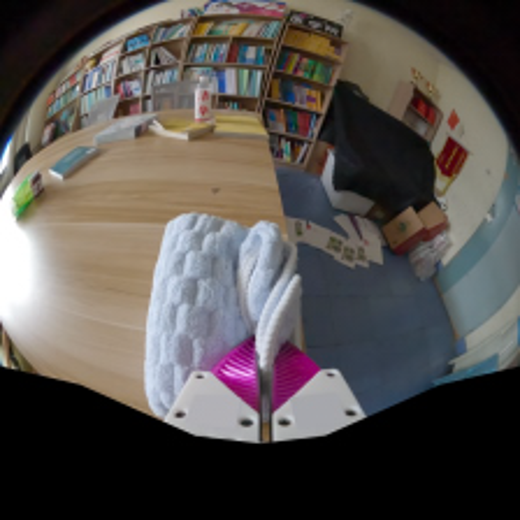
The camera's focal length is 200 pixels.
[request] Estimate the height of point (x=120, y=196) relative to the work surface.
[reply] 0.0 cm
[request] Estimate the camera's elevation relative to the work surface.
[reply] 22.8 cm
